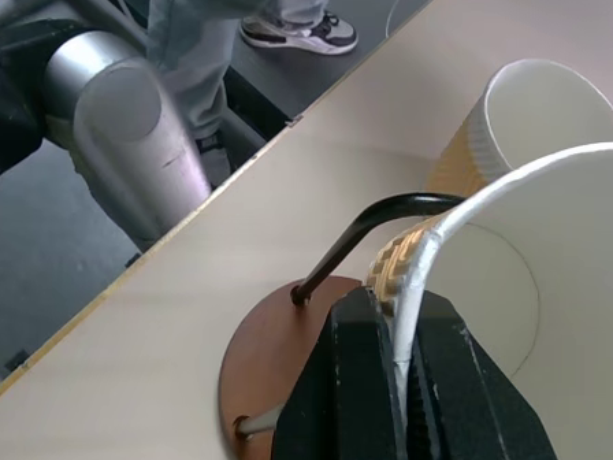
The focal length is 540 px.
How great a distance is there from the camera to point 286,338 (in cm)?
25.4

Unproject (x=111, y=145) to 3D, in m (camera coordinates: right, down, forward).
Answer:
(-0.144, -0.062, 0.407)

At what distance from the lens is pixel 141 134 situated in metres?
0.424

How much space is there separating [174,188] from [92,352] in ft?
0.802

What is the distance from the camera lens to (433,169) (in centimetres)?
31.3

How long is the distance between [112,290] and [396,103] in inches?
7.48

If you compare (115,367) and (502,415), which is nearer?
(502,415)

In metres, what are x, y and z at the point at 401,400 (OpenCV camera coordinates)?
(0.012, 0.022, 0.070)

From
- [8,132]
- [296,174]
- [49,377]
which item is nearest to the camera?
[49,377]

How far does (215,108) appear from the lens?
1018 mm

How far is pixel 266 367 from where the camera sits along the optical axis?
9.75 inches

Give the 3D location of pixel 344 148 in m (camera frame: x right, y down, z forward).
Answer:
(0.021, -0.045, 0.303)

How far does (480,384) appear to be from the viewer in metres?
0.065

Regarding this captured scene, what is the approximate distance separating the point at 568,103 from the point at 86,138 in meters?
0.316

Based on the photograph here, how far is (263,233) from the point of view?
27.4 cm

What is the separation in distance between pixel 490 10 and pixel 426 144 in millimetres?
134

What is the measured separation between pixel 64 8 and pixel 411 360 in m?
1.280

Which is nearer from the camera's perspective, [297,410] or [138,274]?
[297,410]

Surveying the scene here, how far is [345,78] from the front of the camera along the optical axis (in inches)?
12.62

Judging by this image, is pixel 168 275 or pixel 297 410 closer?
pixel 297 410

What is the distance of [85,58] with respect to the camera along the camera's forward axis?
0.388 meters

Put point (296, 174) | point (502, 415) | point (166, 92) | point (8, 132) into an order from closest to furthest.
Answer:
1. point (502, 415)
2. point (296, 174)
3. point (8, 132)
4. point (166, 92)

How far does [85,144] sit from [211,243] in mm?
187
